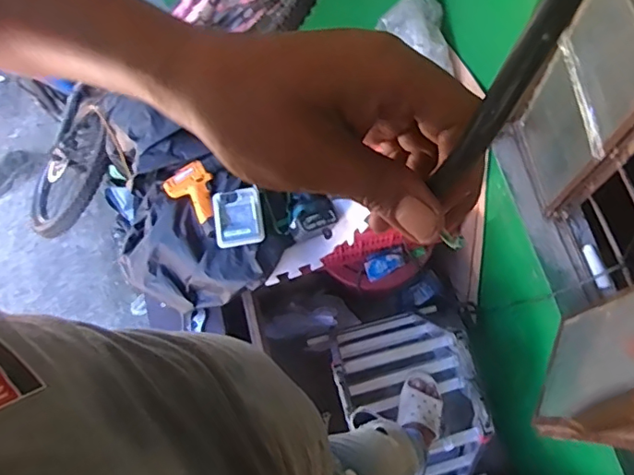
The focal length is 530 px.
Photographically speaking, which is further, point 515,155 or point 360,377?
point 360,377

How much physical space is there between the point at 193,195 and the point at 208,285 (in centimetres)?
23.7

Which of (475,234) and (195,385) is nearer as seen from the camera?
(195,385)

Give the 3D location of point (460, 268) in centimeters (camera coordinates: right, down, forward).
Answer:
(52.3, 11.4, 188.2)

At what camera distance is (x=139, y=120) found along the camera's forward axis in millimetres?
1448

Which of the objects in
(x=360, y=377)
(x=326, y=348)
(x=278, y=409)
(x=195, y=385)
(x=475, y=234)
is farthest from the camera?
(x=326, y=348)

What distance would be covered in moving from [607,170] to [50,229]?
1.61 m

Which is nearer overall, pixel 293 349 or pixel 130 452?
pixel 130 452

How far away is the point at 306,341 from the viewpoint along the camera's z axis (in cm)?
207.1

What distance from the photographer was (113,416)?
30.3 centimetres

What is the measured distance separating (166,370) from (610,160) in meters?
0.93

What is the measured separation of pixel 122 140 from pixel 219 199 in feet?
1.12

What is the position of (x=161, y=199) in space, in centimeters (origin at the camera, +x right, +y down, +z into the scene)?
(-40.7, -10.1, 143.9)

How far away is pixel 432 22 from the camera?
1.41m

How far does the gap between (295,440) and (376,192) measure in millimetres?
290

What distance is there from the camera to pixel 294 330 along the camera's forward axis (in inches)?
81.13

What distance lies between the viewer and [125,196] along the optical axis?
5.266ft

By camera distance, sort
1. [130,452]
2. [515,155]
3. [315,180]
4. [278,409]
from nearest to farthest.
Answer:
[315,180] < [130,452] < [278,409] < [515,155]

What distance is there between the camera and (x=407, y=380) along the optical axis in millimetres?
1437

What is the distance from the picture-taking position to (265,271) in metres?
1.39

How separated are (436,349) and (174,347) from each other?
3.817 feet

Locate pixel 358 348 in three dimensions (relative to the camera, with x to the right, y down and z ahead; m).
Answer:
(0.144, 0.374, 1.785)

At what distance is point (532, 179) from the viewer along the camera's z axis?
1.29 meters
